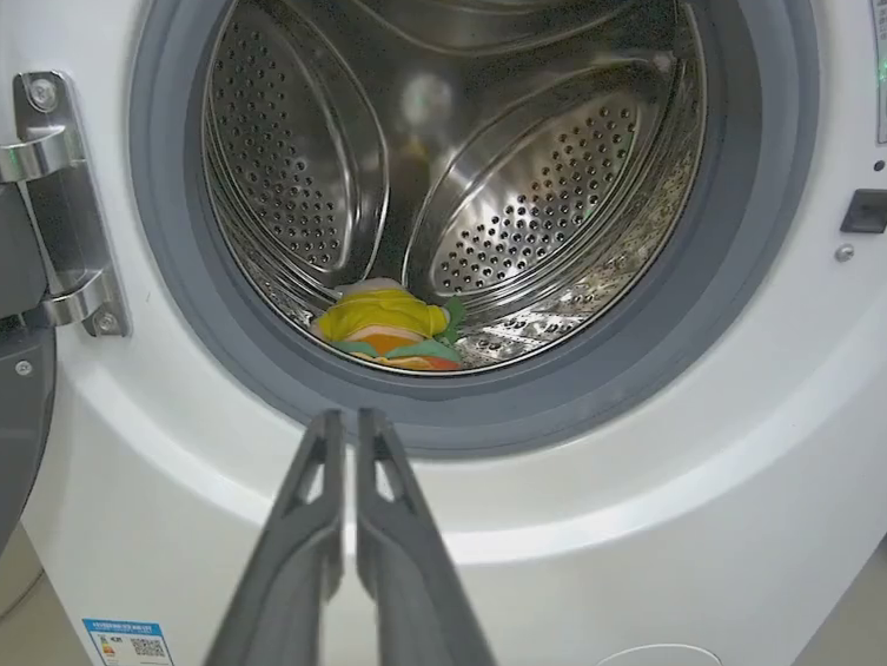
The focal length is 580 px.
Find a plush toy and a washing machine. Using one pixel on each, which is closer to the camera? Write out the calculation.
Plush toy: at (395, 329), depth ≈ 52.6 cm
Washing machine: at (7, 203), depth ≈ 26.1 cm
Compare the depths: 26.1 < 52.6
Answer: washing machine
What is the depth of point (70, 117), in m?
0.281
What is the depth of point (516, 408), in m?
0.380
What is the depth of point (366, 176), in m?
0.673
